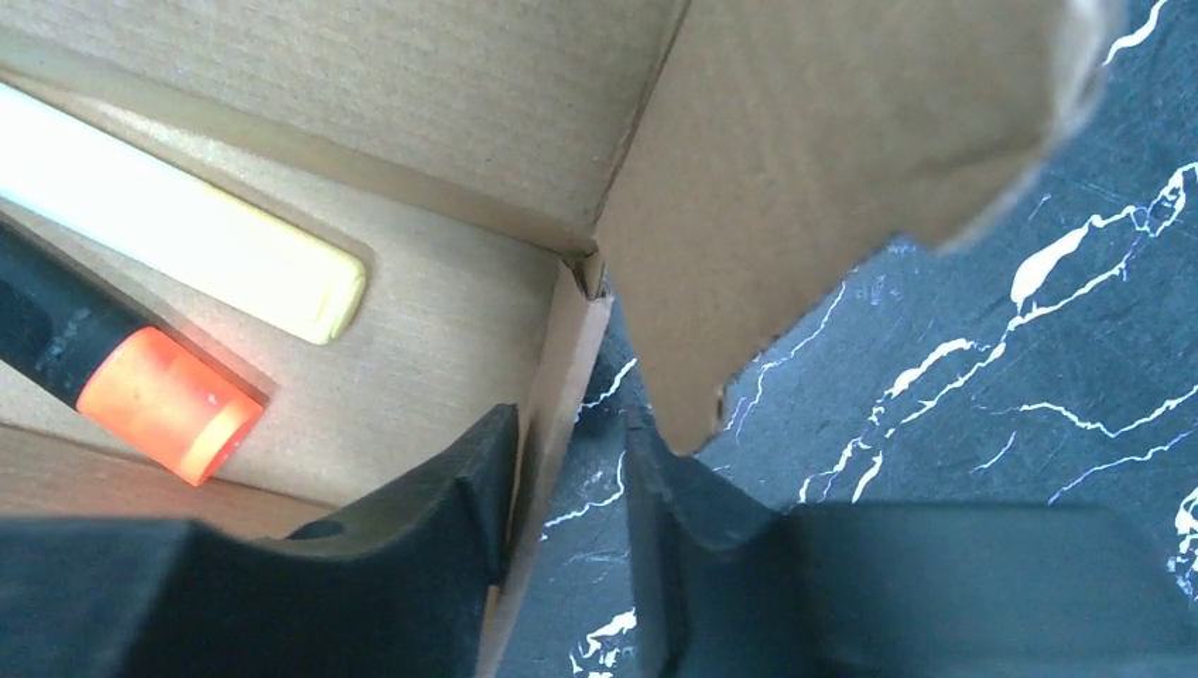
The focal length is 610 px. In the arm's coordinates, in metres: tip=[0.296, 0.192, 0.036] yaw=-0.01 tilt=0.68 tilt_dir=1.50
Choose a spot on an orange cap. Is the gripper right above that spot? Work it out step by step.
Orange cap: pixel (156, 396)
Going straight down, the gripper lands at: (567, 417)
Gap right in the image ~ -0.097 m
Gap up in the image ~ 0.007 m
Image right, in the arm's axes = (cos(yaw), sin(yaw)) = (cos(-0.01), sin(-0.01)) = (1.000, -0.010)
Image up, in the arm's axes = (-sin(yaw), cos(yaw)) = (0.010, 1.000)
Move = gap right * image right + gap up * image up = -0.097 * (1.000, -0.010) + 0.007 * (0.010, 1.000) = (-0.097, 0.008) m
New position = tip + move = (0.296, 0.192) + (-0.097, 0.008) = (0.199, 0.200) m
Distance to move = sqrt((-0.097)**2 + 0.008**2) = 0.097 m
Lined up (within 0.02 m)? 0.097 >= 0.02, so no
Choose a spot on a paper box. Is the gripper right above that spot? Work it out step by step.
Paper box: pixel (517, 116)
Going straight down, the gripper lands at: (567, 417)
Gap right in the image ~ -0.011 m
Gap up in the image ~ 0.071 m
Image right, in the arm's axes = (cos(yaw), sin(yaw)) = (cos(-0.01), sin(-0.01)) = (1.000, -0.010)
Image up, in the arm's axes = (-sin(yaw), cos(yaw)) = (0.010, 1.000)
Move = gap right * image right + gap up * image up = -0.011 * (1.000, -0.010) + 0.071 * (0.010, 1.000) = (-0.010, 0.071) m
New position = tip + move = (0.296, 0.192) + (-0.010, 0.071) = (0.286, 0.263) m
Distance to move = sqrt((-0.010)**2 + 0.071**2) = 0.072 m
Lined up (within 0.02 m)? 0.072 >= 0.02, so no
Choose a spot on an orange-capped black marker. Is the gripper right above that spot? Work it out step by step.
Orange-capped black marker: pixel (81, 342)
Going straight down, the gripper lands at: (567, 417)
Gap right in the image ~ -0.112 m
Gap up in the image ~ 0.020 m
Image right, in the arm's axes = (cos(yaw), sin(yaw)) = (cos(-0.01), sin(-0.01)) = (1.000, -0.010)
Image up, in the arm's axes = (-sin(yaw), cos(yaw)) = (0.010, 1.000)
Move = gap right * image right + gap up * image up = -0.112 * (1.000, -0.010) + 0.020 * (0.010, 1.000) = (-0.112, 0.021) m
New position = tip + move = (0.296, 0.192) + (-0.112, 0.021) = (0.184, 0.213) m
Distance to move = sqrt((-0.112)**2 + 0.021**2) = 0.114 m
Lined up (within 0.02 m)? 0.114 >= 0.02, so no
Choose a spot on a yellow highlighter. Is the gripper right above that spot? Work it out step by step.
Yellow highlighter: pixel (76, 175)
Going straight down, the gripper lands at: (567, 417)
Gap right in the image ~ -0.112 m
Gap up in the image ~ 0.058 m
Image right, in the arm's axes = (cos(yaw), sin(yaw)) = (cos(-0.01), sin(-0.01)) = (1.000, -0.010)
Image up, in the arm's axes = (-sin(yaw), cos(yaw)) = (0.010, 1.000)
Move = gap right * image right + gap up * image up = -0.112 * (1.000, -0.010) + 0.058 * (0.010, 1.000) = (-0.111, 0.059) m
New position = tip + move = (0.296, 0.192) + (-0.111, 0.059) = (0.185, 0.251) m
Distance to move = sqrt((-0.111)**2 + 0.059**2) = 0.126 m
Lined up (within 0.02 m)? 0.126 >= 0.02, so no
